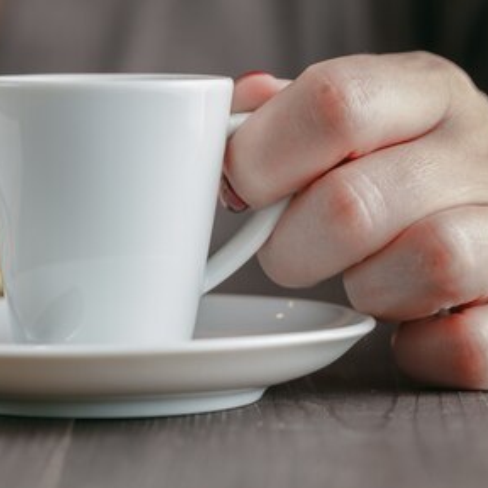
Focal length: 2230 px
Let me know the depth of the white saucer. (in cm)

51.9

